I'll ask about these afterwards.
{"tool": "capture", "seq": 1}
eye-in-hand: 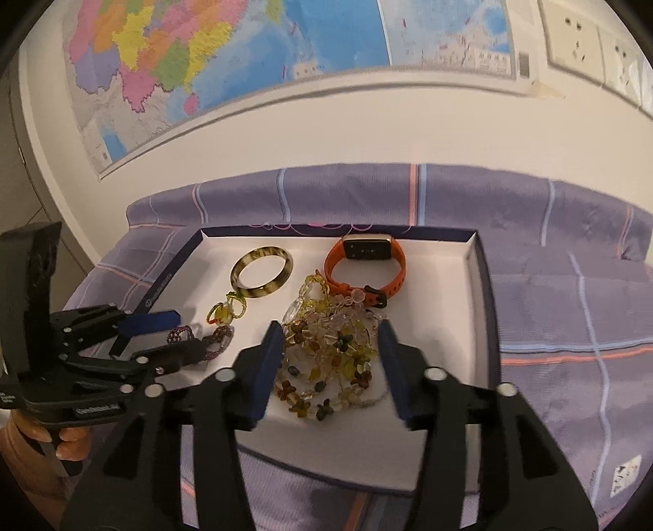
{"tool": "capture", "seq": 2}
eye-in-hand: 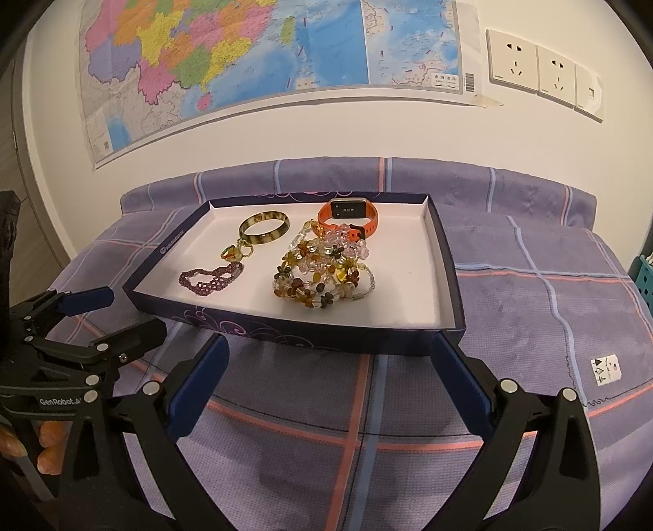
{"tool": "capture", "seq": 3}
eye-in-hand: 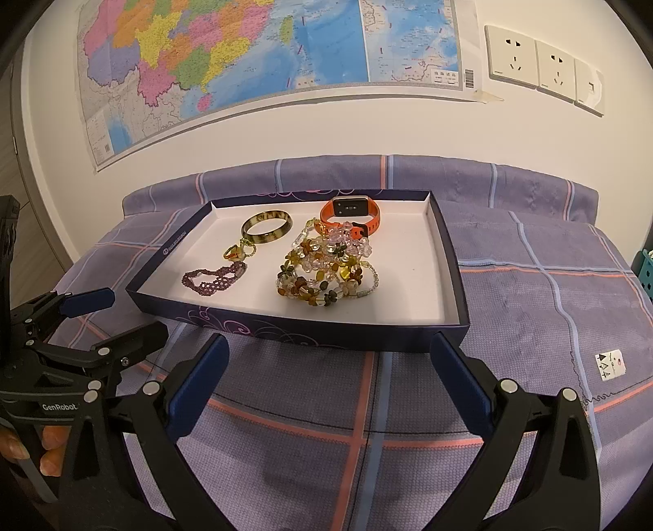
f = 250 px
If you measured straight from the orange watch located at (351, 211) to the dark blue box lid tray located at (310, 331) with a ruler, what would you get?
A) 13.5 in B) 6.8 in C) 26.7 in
B) 6.8 in
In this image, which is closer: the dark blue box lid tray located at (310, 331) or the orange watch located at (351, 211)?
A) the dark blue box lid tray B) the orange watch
A) the dark blue box lid tray
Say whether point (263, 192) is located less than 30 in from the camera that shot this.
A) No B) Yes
B) Yes
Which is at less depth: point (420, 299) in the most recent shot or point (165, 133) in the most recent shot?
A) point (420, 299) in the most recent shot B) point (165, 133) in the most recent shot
A) point (420, 299) in the most recent shot
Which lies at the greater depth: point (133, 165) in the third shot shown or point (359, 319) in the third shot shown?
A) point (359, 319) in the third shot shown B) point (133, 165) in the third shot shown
B) point (133, 165) in the third shot shown
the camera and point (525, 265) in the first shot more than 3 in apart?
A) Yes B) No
A) Yes
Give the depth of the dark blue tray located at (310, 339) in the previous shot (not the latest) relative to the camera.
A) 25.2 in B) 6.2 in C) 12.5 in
B) 6.2 in
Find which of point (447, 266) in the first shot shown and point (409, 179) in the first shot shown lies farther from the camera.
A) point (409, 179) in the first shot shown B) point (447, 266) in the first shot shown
A) point (409, 179) in the first shot shown
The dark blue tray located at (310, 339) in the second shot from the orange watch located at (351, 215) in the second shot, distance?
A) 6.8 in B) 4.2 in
A) 6.8 in
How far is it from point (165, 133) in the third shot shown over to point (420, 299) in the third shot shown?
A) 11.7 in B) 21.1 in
B) 21.1 in
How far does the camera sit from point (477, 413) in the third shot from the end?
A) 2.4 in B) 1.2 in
A) 2.4 in
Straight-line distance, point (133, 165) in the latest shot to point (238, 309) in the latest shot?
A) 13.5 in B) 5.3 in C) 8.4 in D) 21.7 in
D) 21.7 in
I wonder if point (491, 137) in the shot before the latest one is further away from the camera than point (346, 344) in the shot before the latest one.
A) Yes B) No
A) Yes
